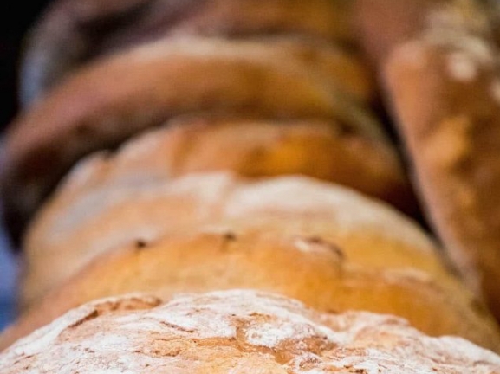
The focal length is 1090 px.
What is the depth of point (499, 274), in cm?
74.0
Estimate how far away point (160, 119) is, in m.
0.802
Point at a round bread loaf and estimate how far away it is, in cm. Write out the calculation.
Pixel: (221, 211)
Edge pixels: (30, 228), (412, 222)
Size in pixels = √((412 - 30)² + (228 - 222)²) = 382 px
Real size ≈ 25.0 cm
Depth = focal length × real size / size in pixels = 1090 × 25.0 / 382 = 71.3 cm
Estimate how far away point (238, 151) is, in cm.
75.2
